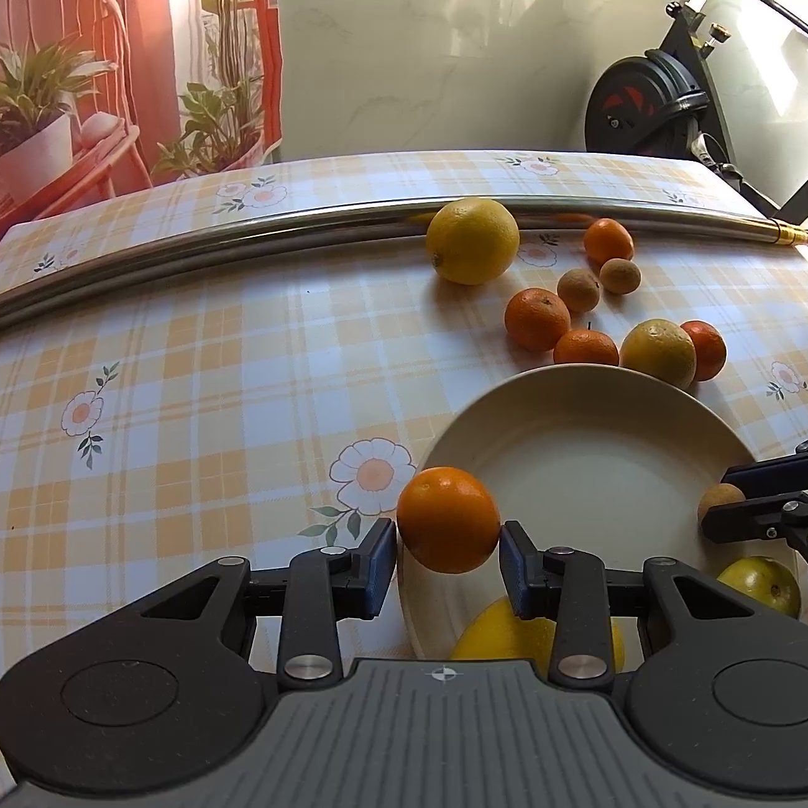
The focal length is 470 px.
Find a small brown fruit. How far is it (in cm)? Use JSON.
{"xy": [579, 287], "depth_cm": 27.7}
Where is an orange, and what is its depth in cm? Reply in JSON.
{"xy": [448, 520], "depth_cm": 13.9}
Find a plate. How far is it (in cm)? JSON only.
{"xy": [603, 461], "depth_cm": 22.8}
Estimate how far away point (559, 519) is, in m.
0.21
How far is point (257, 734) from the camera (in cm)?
4.5
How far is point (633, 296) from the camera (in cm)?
31.3
